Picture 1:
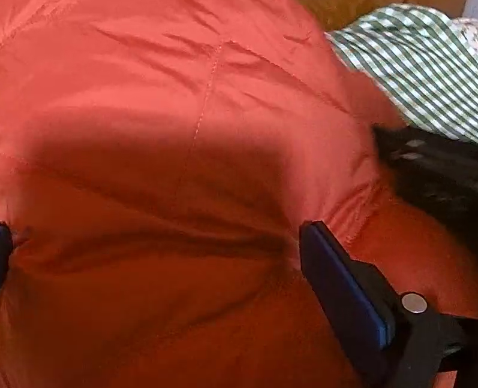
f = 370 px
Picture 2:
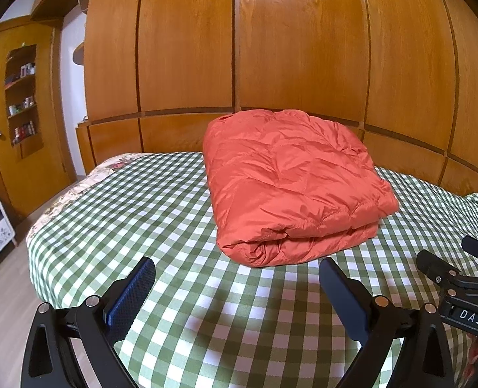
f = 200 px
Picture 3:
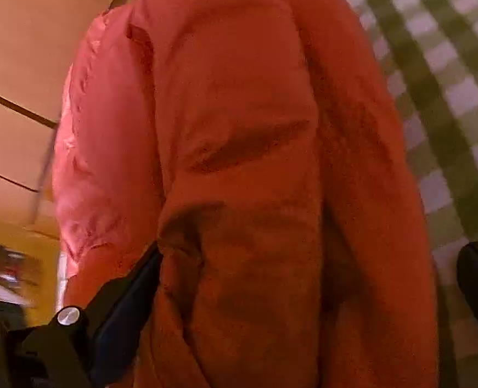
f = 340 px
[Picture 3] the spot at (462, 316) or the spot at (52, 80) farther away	spot at (52, 80)
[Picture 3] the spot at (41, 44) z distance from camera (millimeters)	441
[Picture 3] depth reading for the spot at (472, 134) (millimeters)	128
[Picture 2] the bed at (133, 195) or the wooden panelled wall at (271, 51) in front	bed
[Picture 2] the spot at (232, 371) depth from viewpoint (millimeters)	108
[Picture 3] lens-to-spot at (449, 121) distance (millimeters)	139
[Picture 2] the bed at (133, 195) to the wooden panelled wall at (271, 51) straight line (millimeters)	423
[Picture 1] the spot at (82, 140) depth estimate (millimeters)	107
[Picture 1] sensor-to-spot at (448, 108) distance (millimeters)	504
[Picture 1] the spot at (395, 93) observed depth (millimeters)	479
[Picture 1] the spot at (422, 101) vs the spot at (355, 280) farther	spot at (422, 101)
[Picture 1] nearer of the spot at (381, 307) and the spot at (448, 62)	spot at (381, 307)
